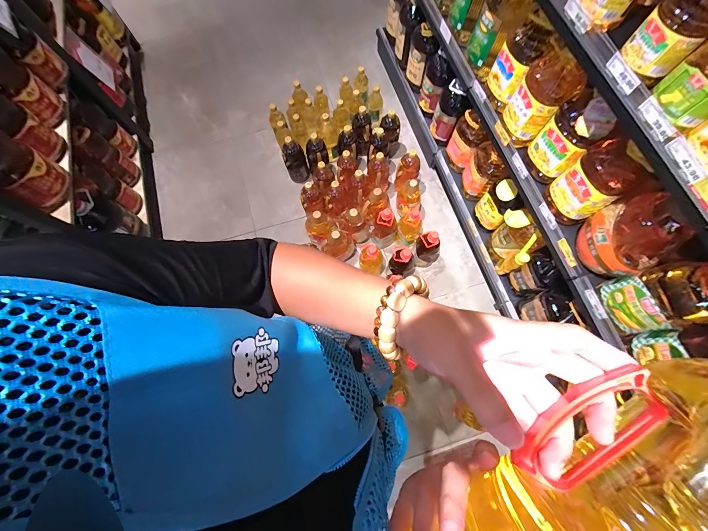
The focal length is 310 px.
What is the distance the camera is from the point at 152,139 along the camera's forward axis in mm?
1831

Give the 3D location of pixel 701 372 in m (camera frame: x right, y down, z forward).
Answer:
(0.205, 0.063, 0.180)

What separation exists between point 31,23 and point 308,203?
1182 millimetres

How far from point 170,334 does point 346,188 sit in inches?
52.10

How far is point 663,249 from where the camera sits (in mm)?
776

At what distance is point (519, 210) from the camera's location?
1.16 m

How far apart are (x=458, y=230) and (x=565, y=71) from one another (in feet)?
2.48

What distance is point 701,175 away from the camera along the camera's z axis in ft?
1.96

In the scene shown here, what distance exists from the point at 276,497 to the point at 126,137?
1863mm

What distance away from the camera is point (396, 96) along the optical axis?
6.034 feet

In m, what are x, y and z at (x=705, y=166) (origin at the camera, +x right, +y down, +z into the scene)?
(0.676, -0.190, 0.589)

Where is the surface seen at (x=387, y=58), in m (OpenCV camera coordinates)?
(0.215, -1.313, 1.939)

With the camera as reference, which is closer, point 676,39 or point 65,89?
point 676,39

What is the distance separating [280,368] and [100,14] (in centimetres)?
237.7

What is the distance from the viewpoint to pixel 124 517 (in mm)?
156

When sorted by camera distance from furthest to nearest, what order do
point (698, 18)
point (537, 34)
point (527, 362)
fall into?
point (537, 34) → point (698, 18) → point (527, 362)

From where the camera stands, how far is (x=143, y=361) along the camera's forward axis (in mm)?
184

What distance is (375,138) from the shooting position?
150.4cm

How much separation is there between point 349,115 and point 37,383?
172.1 cm

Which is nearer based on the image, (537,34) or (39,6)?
(537,34)

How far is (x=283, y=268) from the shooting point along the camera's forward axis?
34.2cm

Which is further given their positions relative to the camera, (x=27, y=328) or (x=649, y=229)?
(x=649, y=229)

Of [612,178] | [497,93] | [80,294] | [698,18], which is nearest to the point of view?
[80,294]
